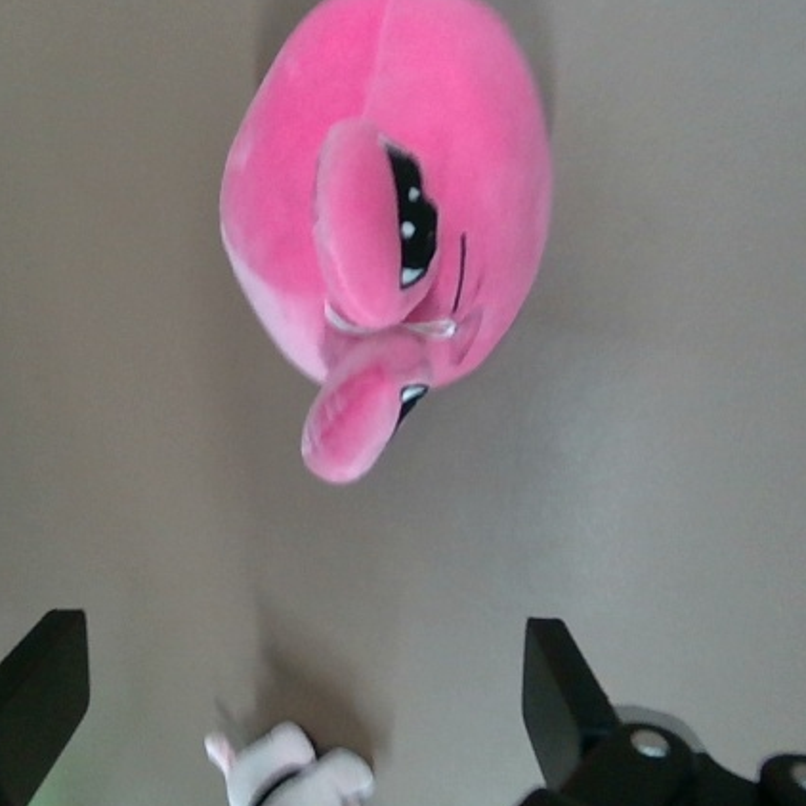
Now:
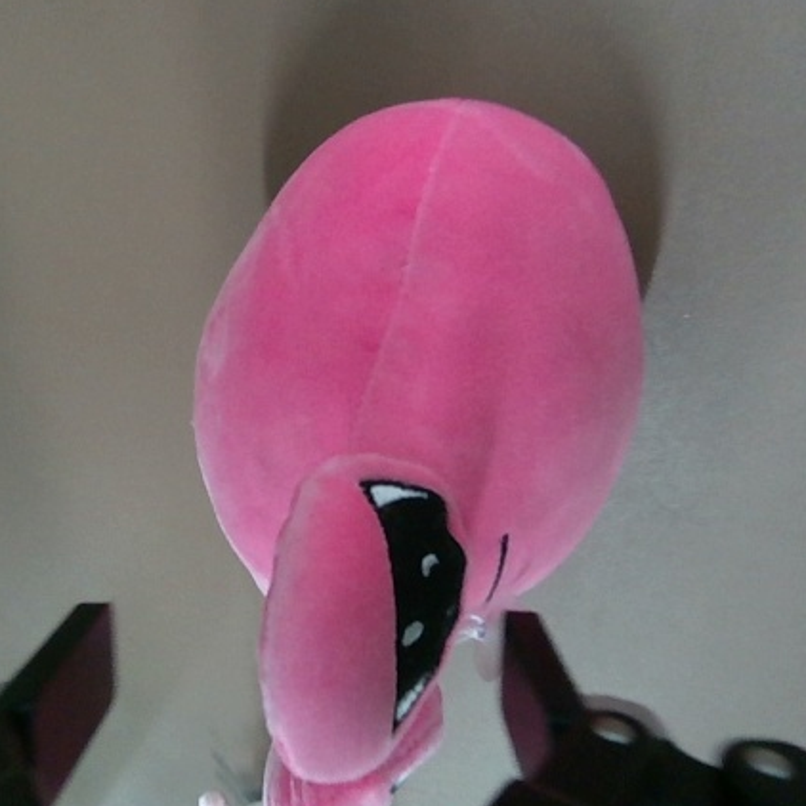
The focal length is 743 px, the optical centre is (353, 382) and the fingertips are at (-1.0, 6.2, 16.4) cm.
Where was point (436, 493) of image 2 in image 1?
[418, 168]
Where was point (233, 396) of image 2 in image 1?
[262, 166]
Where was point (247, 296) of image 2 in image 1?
[266, 101]
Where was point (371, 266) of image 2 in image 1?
[354, 57]
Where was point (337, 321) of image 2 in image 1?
[336, 91]
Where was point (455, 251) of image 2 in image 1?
[410, 44]
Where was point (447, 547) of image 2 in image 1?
[425, 195]
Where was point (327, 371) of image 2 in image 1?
[333, 118]
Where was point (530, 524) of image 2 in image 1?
[479, 230]
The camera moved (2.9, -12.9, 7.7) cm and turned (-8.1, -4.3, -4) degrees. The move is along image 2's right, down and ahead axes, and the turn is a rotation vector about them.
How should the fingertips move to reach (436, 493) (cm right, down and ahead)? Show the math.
Match in image 1: (418, 168)
Lens distortion: small
With the camera's turn undone = (418, 168) rotated by (8.1, 4.3, 4) degrees = (499, 53)
Disparity in y = 53 − 493 = -440 px
Pixels from centre = 53 − 382 = -329 px
Depth = (focal length × move down − pixels from centre × move ahead) ÷ disparity = (743 × (-12.9) − (-329) × 7.7) ÷ (-440) = (-9584.7 − (-2533.3)) ÷ (-440) = -7051.4 ÷ (-440) = 16.0 cm
Right of the camera = (x − centre x) × depth ÷ focal length = (436 − 353) × 16.0 ÷ 743 = 1.8 cm
Down from the camera = (y − centre y) × depth ÷ focal length = (493 − 382) × 16.0 ÷ 743 = 2.4 cm
From the fingertips = (right, down, depth) − fingertips = (1.8, 2.4, 16.0) − (-1.0, 6.2, 16.4) = (2.8, -3.8, -0.4) cm
If I closed now, would that point be between the fingertips? no
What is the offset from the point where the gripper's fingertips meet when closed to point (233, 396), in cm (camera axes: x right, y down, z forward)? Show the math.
Match in image 1: (262, 166)
Lens distortion: small
With the camera's turn undone = (262, 166) rotated by (8.1, 4.3, 4) degrees = (335, 44)
Disparity in y = 44 − 396 = -352 px
Pixels from centre = 44 − 382 = -338 px
Depth = (focal length × move down − pixels from centre × move ahead) ÷ disparity = (743 × (-12.9) − (-338) × 7.7) ÷ (-352) = (-9584.7 − (-2602.6)) ÷ (-352) = -6982.1 ÷ (-352) = 19.8 cm
Right of the camera = (x − centre x) × depth ÷ focal length = (233 − 353) × 19.8 ÷ 743 = -3.2 cm
Down from the camera = (y − centre y) × depth ÷ focal length = (396 − 382) × 19.8 ÷ 743 = 0.4 cm
From the fingertips = (right, down, depth) − fingertips = (-3.2, 0.4, 19.8) − (-1.0, 6.2, 16.4) = (-2.2, -5.8, 3.4) cm
If I closed now, would that point be between the fingertips? no
